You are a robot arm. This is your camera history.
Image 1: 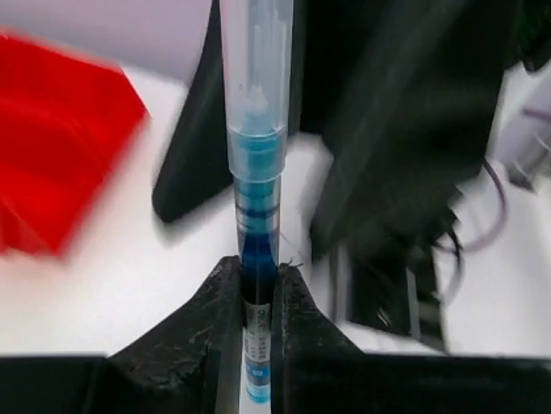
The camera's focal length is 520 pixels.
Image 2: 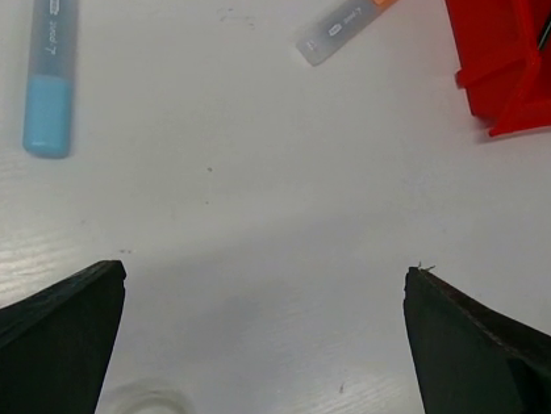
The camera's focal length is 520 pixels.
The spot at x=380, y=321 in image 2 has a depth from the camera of three hundred eighty-one millimetres.
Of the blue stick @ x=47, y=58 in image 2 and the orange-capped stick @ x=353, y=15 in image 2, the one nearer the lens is the blue stick.
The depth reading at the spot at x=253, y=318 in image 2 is three hundred forty-four millimetres.
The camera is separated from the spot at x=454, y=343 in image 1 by five hundred fifty-one millimetres.
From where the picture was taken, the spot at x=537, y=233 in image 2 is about four hundred fifty-six millimetres away.
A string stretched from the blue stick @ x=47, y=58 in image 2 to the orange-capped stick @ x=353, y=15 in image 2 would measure two hundred twenty-three millimetres.
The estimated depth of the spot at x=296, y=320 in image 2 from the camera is three hundred fifty-six millimetres.
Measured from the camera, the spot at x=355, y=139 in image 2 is three hundred ninety-six millimetres away.
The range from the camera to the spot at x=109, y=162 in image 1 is five hundred forty-nine millimetres.
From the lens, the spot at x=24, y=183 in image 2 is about three hundred three millimetres away.
